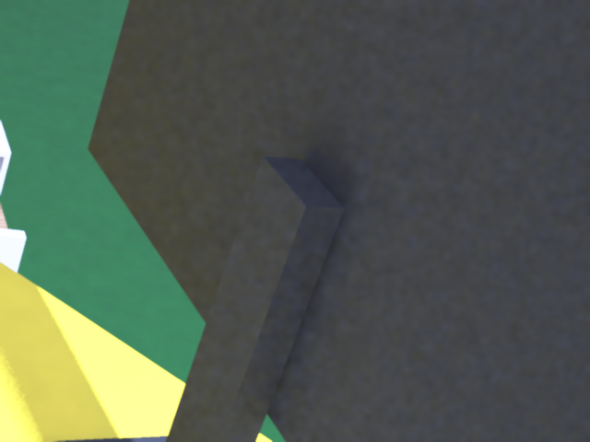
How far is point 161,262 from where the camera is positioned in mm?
3179

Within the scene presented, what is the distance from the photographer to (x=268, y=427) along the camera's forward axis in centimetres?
274.8

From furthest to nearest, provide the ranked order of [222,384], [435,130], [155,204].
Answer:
1. [155,204]
2. [222,384]
3. [435,130]

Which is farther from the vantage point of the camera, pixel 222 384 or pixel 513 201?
pixel 222 384

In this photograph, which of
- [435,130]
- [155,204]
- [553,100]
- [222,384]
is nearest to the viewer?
[553,100]

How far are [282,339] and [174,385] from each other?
291 mm

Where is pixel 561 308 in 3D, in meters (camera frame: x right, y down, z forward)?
(0.119, 0.039, 0.632)

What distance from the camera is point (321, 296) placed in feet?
2.616

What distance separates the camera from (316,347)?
799mm

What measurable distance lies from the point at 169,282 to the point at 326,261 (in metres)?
2.342

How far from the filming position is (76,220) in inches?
127.04

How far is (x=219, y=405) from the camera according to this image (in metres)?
0.837

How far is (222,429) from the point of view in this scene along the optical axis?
2.732 feet

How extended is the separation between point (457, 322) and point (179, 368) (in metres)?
2.172

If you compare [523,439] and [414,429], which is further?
[414,429]

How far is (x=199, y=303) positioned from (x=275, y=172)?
15.7 centimetres

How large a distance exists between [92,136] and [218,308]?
0.278m

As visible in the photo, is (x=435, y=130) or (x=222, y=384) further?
(x=222, y=384)

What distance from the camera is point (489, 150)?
2.226 feet

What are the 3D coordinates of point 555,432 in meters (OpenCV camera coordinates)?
(0.116, 0.094, 0.633)

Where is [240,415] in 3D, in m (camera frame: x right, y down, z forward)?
(-0.032, 0.114, 0.830)

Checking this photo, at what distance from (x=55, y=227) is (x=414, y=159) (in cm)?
251.0

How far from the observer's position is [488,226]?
677 millimetres
